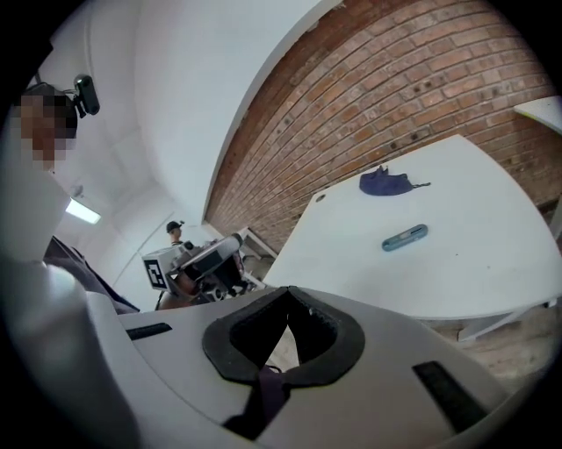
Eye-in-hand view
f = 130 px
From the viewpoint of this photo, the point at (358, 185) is 0.512 m away.
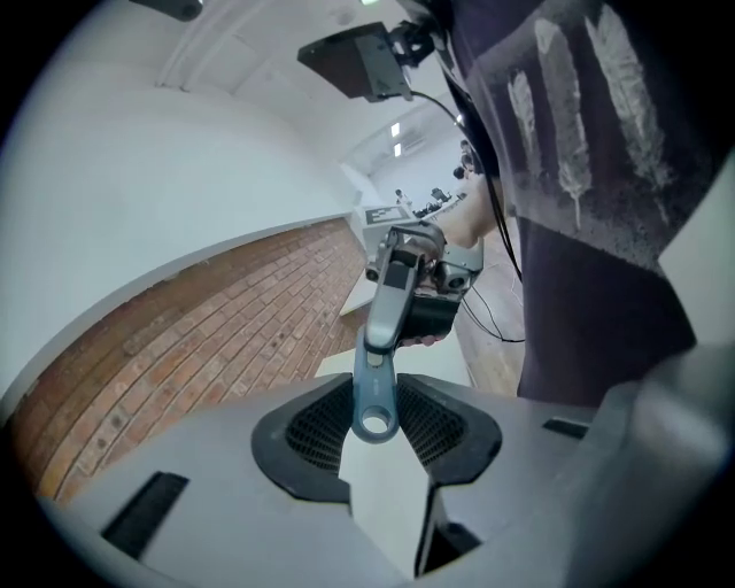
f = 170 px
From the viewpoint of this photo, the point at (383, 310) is 0.133 m away.
